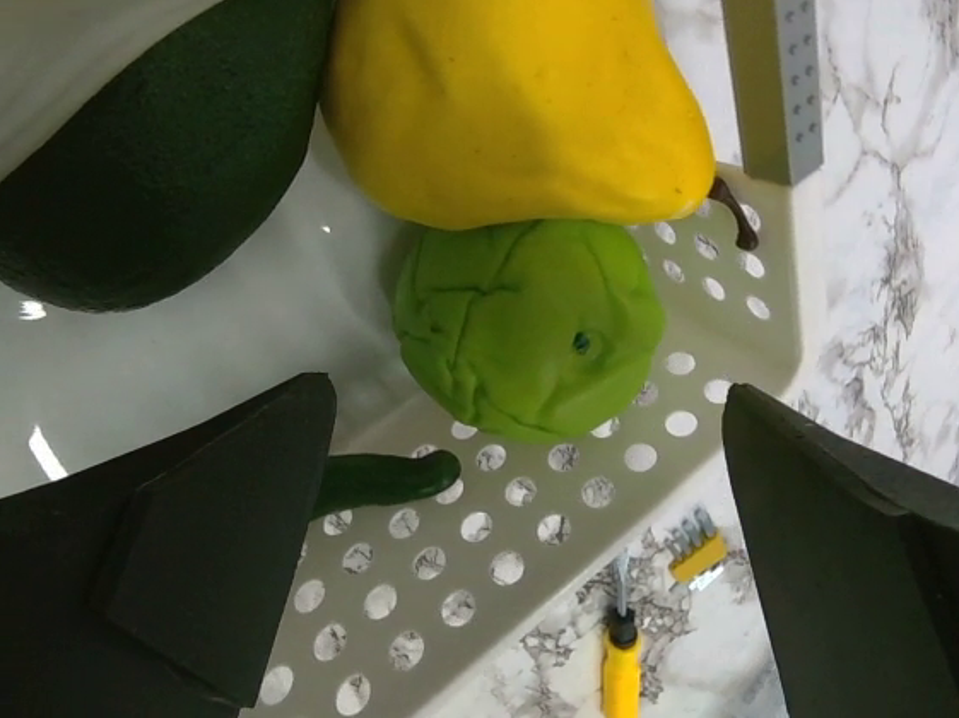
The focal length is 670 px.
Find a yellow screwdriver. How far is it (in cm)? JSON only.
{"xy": [623, 636], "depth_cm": 33.2}
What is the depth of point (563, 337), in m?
0.15
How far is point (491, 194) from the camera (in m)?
0.13
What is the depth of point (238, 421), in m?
0.11
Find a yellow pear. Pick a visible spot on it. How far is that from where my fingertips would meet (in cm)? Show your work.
Where the fingertips would meet: at (521, 400), depth ≈ 14.9 cm
Yellow pear: at (505, 86), depth ≈ 11.6 cm
Ahead = object depth - fingertip depth = 11.6 - 14.9 = -3.3 cm
Right of the fingertips ≈ -0.1 cm
Down from the fingertips ≈ -5.8 cm
Straight-line distance = sqrt(ahead^2 + right^2 + down^2) = sqrt((-3.3)^2 + (-0.1)^2 + (-5.8)^2) = 6.7 cm
